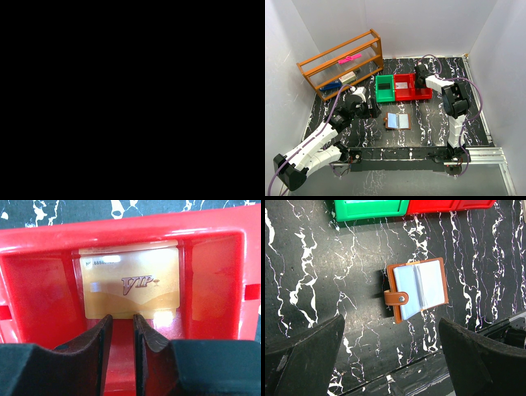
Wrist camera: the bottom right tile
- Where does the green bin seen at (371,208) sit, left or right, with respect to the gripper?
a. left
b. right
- a.
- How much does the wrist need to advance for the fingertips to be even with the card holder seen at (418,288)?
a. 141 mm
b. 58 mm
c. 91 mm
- a.
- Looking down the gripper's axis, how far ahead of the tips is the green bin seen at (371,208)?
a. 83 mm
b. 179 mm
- b.
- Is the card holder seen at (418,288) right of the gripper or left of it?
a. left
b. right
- b.
